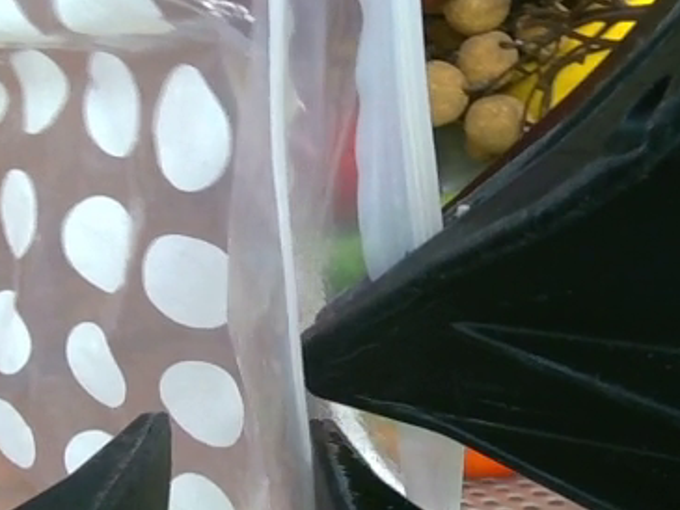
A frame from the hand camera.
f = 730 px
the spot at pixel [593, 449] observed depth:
11 centimetres.
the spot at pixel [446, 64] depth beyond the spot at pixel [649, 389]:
19 centimetres.
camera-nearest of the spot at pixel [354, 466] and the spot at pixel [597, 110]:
The spot at pixel [597, 110].
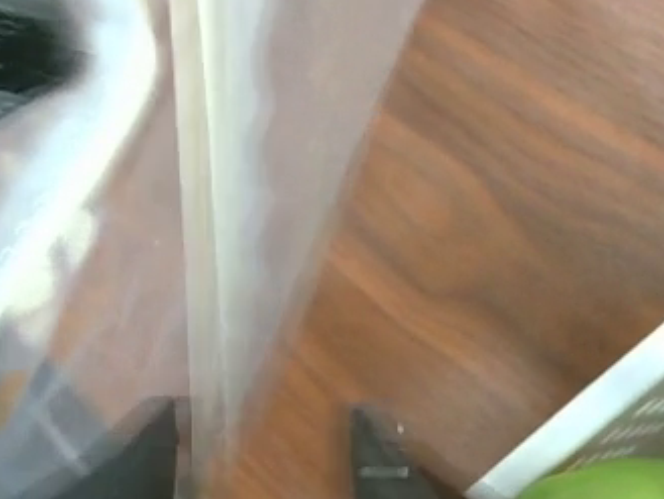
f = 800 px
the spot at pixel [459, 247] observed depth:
30 centimetres.
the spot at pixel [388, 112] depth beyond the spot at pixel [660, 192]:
4 centimetres.
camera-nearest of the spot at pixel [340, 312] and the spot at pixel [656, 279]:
The spot at pixel [656, 279].
